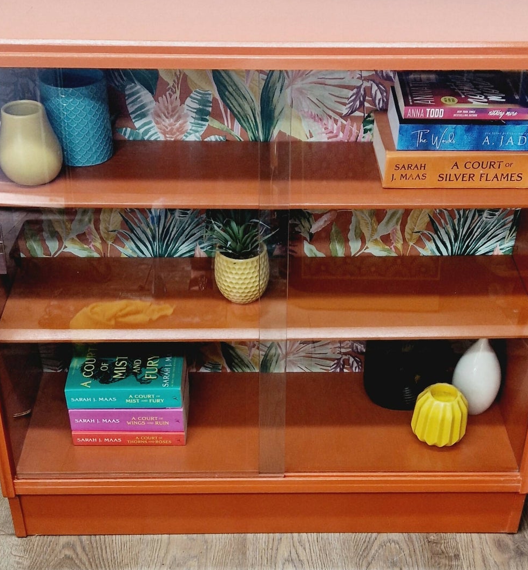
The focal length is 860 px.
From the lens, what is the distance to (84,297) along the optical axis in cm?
170

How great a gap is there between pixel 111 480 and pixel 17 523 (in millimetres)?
242

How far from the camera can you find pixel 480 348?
1806 millimetres

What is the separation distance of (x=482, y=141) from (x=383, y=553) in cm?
90

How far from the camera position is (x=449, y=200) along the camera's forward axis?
4.98 ft

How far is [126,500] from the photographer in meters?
1.83

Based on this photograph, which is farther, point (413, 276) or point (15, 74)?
point (413, 276)

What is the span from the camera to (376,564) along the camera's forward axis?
1.81 m

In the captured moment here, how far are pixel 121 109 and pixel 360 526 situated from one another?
3.33 feet

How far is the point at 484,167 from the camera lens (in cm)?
152

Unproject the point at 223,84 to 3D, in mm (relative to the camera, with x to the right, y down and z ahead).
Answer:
(-73, -358, 1537)

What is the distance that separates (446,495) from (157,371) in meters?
0.67

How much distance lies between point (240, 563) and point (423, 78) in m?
1.05

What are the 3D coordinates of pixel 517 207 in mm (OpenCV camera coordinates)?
(461, -140, 1562)

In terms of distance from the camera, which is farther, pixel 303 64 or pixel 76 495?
pixel 76 495

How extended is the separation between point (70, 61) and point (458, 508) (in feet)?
3.97

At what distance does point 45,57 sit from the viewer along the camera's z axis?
1.36 metres

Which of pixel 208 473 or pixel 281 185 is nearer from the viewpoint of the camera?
pixel 281 185

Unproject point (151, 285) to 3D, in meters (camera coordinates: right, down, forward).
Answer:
(-0.22, 0.00, 1.71)

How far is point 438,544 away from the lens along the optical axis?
186 cm

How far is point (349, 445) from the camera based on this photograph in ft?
6.06
